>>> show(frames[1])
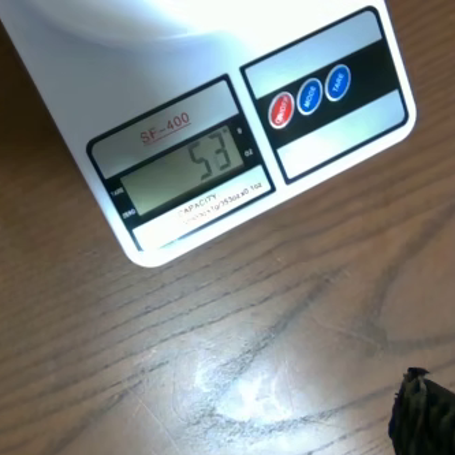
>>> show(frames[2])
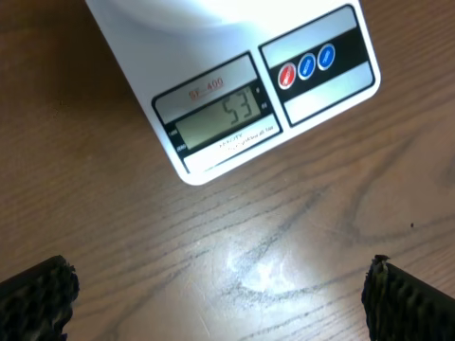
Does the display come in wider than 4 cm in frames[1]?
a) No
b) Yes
a
